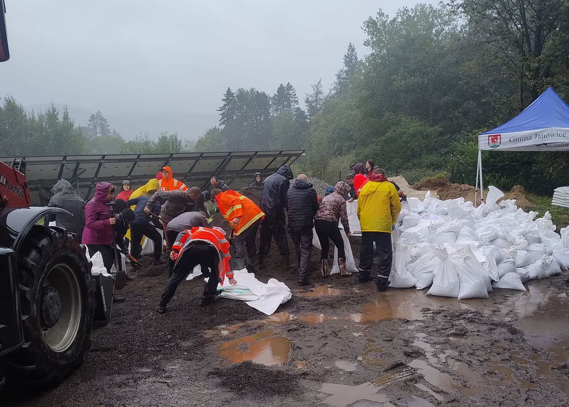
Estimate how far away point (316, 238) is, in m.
7.535
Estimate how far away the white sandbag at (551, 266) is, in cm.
624.2
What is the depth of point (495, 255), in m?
5.988
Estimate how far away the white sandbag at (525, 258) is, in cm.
617.6
